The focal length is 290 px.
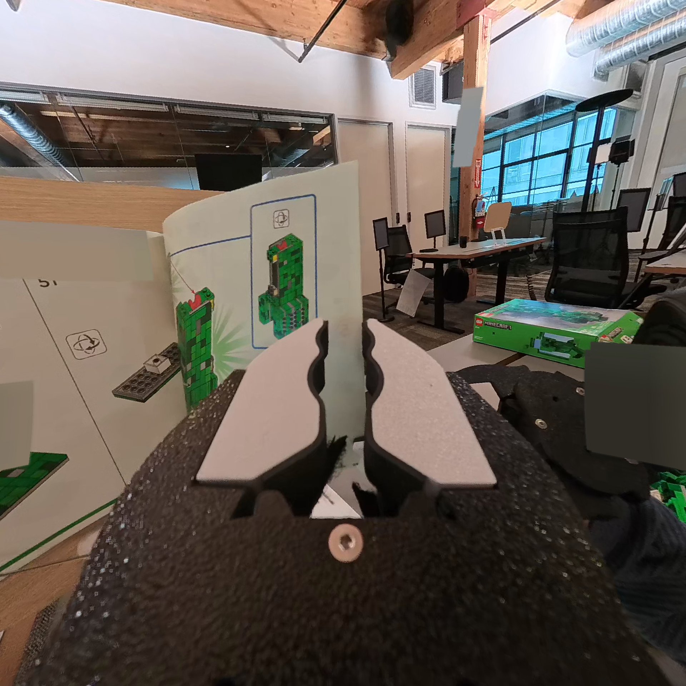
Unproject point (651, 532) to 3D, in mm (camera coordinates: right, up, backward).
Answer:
(174, -107, -162)

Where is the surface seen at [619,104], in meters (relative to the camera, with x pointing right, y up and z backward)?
(4.600, 3.974, -4.796)

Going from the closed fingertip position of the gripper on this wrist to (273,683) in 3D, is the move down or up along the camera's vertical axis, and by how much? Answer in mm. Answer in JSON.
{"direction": "down", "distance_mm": 52}

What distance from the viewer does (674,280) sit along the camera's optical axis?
2051mm

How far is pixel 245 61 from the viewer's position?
3.064 meters

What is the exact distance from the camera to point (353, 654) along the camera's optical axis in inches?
1.52

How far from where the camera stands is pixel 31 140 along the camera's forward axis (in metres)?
2.737

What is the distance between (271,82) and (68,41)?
1.754 metres

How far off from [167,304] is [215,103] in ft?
12.923

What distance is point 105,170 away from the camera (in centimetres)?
301.3

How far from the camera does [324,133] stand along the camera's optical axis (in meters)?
3.779

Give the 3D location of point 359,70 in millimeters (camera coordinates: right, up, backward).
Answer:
(209, 3501, -3693)

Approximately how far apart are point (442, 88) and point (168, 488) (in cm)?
603.5

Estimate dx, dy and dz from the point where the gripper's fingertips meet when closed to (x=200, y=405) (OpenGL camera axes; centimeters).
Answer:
(-4.1, -2.7, 6.3)

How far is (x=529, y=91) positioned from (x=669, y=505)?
534.9 cm

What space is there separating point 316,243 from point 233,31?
4.334 m

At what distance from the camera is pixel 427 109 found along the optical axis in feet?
14.226

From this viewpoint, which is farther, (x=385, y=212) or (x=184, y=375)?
(x=385, y=212)

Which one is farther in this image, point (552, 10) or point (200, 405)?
point (552, 10)

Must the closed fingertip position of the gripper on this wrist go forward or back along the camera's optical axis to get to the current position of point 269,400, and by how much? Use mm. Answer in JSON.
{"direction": "back", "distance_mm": 61}

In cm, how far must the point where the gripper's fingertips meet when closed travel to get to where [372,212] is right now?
473.0

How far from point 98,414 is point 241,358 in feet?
0.311

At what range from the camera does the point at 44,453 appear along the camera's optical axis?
6.39 inches

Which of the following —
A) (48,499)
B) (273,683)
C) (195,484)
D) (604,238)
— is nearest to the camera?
(273,683)

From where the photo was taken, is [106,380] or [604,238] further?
[604,238]

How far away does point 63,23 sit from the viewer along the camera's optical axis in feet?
7.791

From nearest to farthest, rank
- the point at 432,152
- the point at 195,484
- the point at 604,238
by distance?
the point at 195,484
the point at 604,238
the point at 432,152
